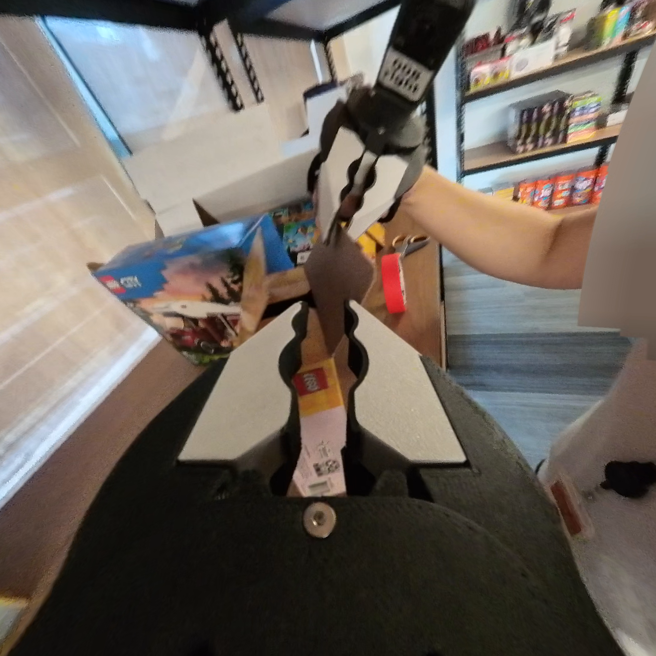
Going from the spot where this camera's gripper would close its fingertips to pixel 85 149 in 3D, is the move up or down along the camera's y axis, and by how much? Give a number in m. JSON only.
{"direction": "up", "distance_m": 0.338}

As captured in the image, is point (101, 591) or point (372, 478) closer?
point (101, 591)

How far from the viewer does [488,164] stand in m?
2.302

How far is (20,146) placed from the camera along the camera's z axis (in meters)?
0.456

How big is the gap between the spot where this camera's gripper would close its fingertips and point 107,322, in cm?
59.9

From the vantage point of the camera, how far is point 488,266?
1.209 ft

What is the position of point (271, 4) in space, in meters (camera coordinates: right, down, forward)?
(-0.169, -0.976, 0.829)

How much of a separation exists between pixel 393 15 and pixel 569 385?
120.86 inches

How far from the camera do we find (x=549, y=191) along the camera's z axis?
8.135 feet

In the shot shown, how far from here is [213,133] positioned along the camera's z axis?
0.537 metres

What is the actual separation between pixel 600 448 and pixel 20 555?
676mm

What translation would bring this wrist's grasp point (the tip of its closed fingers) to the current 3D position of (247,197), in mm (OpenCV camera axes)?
(-175, -270, 447)

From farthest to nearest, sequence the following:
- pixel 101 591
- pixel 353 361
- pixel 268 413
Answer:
pixel 353 361 → pixel 268 413 → pixel 101 591

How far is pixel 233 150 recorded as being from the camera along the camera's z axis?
0.544 m

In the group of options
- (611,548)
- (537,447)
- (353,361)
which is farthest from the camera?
(537,447)

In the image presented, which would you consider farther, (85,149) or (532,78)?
(532,78)

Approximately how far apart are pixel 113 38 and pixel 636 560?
1190 mm

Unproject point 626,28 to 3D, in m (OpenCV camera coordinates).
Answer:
(1.895, -1.897, 1.745)

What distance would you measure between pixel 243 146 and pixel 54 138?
33.1cm

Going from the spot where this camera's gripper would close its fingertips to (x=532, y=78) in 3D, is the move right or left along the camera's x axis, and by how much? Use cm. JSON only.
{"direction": "right", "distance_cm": 141.5}

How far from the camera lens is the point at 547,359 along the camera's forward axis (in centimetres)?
158.6

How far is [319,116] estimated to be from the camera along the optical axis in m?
0.647

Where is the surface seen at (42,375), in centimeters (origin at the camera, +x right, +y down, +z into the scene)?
(-47.5, 7.9, 45.8)

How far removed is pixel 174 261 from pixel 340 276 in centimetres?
23.7

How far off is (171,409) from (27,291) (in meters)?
0.589

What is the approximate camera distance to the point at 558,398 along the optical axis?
4.633ft
